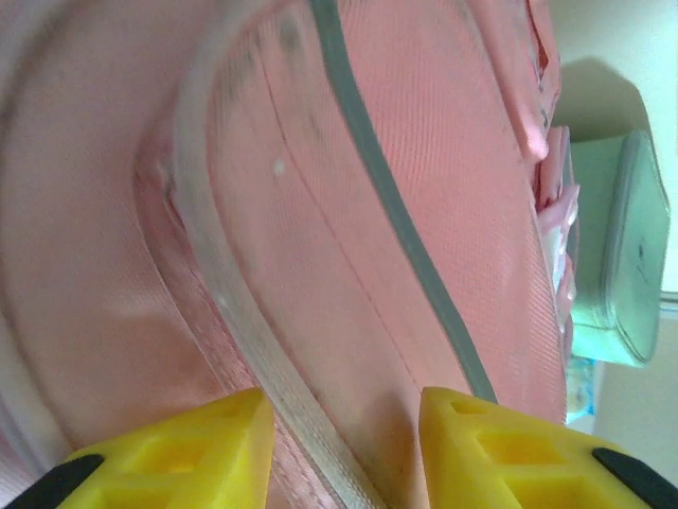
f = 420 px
Does the gap between the lens and the spot at x=138, y=455 exceed 5 inches? -> No
Estimate how far from the lens the spot at x=642, y=141 is. Say it as you would aloud. -> Eighteen inches
What's the distance between the spot at x=448, y=435 and the spot at x=138, y=455? Say it as you would aloud. -> Two inches
how far the spot at x=431, y=454 from the spot at x=583, y=448
Say it as you would aloud. -> One inch
